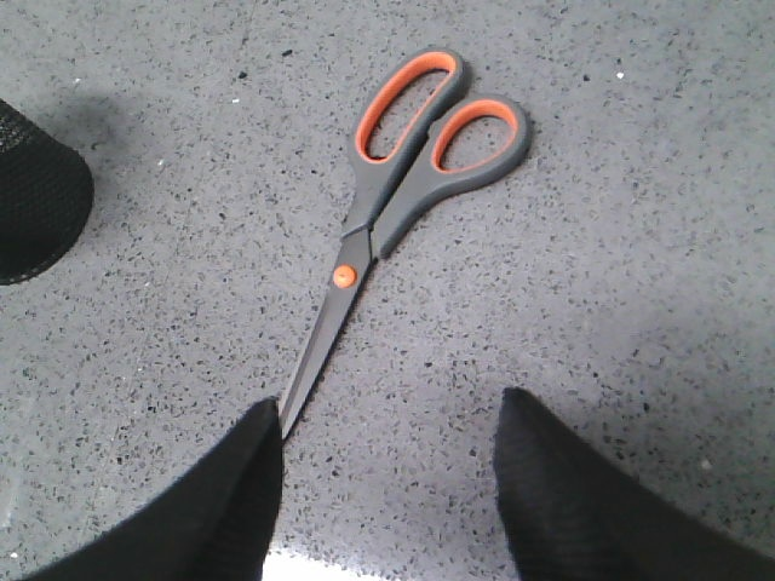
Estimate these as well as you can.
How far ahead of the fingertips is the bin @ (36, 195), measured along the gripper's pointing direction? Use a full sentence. The gripper's remaining advance to be level with the bin @ (36, 195) is 19.1cm.
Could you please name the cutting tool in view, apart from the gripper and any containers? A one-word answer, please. Scissors
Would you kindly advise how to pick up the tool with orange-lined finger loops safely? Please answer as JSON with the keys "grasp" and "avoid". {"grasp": "the handles, with the blades kept closed", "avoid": "the sharp blades and tip"}
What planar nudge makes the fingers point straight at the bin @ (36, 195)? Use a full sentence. The planar move that aligns the end effector with the bin @ (36, 195) is 17.1cm to the left and 0.6cm up.
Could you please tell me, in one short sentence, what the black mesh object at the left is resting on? The black mesh object is resting on the speckled grey surface.
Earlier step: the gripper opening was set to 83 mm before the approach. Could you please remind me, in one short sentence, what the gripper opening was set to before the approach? The gripper opening was set to 83 mm.
